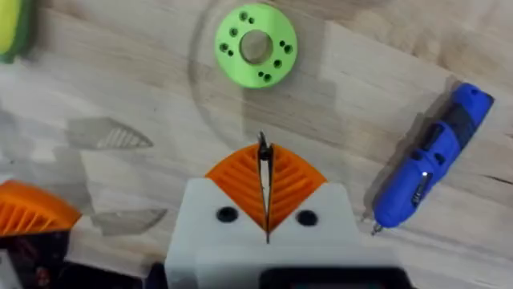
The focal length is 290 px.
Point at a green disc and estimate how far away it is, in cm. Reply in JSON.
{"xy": [255, 16], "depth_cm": 30.3}
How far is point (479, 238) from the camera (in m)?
0.454
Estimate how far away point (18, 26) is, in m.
0.296
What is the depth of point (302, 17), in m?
0.323
